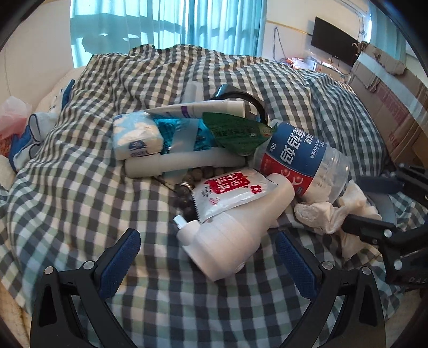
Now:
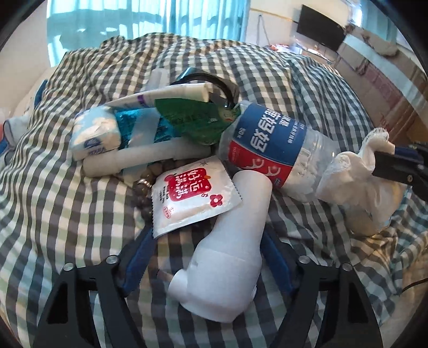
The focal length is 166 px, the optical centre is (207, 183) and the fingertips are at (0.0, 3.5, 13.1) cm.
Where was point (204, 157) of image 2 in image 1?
[240, 166]
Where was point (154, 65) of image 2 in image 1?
[186, 77]
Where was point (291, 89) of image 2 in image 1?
[311, 108]
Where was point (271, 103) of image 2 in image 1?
[295, 121]
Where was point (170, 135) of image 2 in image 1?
[208, 145]
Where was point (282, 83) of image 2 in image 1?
[304, 102]
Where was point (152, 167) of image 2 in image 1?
[193, 172]
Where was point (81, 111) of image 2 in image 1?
[117, 114]
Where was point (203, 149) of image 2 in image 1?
[239, 159]
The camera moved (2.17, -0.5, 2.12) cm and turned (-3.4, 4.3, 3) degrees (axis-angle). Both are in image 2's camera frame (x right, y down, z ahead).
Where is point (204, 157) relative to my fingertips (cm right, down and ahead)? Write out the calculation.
In image 1: (240, 166)
Lens distortion: small
Corrected for the turn = (240, 166) rotated by (3.4, -4.3, -3) degrees = (226, 155)
Disparity in x = 226 - 204 = 22 px
Pixels from centre = 226 - 207 = 19 px
Depth = (focal length * move right - pixels from centre * move ahead) / disparity = (166 * 2.17 - 19 * 2.12) / 22 = (360.22 - 40.28) / 22 = 319.94 / 22 = 14.5 cm
Right of the camera = (x - centre x) * depth / focal length = (204 - 207) * 14.5 / 166 = -0.3 cm
Down from the camera = (y - centre y) * depth / focal length = (157 - 183) * 14.5 / 166 = -2.3 cm
From the fingertips = (right, down, depth) - fingertips = (-0.3, -2.3, 14.5) - (0.0, 3.5, 13.1) = (-0.3, -5.8, 1.4) cm
Would the fingertips close on that exact spot? no
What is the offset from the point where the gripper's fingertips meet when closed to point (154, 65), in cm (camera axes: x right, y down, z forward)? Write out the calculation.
In image 1: (186, 77)
Lens distortion: too large to triangulate
Estimated depth ≈ 20.5 cm
Right of the camera ≈ -8.5 cm
Down from the camera ≈ -19.0 cm
From the fingertips = (right, down, depth) - fingertips = (-8.5, -19.0, 20.5) - (0.0, 3.5, 13.1) = (-8.5, -22.5, 7.4) cm
Would the fingertips close on that exact spot? no
